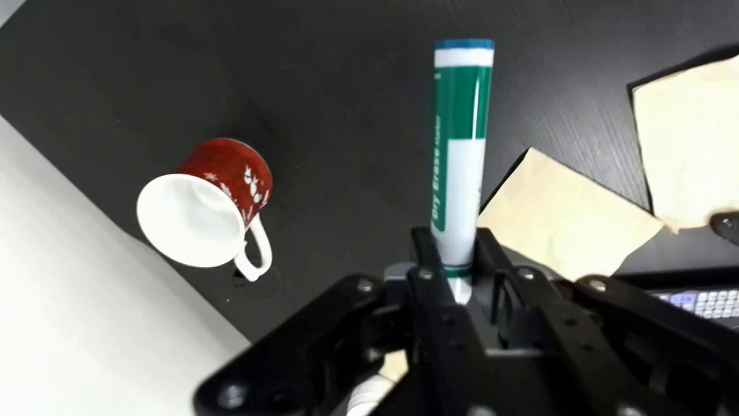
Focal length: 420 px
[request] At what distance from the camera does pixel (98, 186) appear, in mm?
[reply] Depth: 465 mm.
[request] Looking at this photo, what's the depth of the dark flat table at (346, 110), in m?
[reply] I'd estimate 0.404 m.
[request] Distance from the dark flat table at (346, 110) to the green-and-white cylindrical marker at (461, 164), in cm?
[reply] About 28.0 cm apart.
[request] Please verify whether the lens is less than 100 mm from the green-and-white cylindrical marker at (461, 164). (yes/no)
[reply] No
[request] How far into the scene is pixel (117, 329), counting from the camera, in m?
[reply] Roughly 0.541 m from the viewpoint.
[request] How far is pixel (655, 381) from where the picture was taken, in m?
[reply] Looks like 0.105 m.
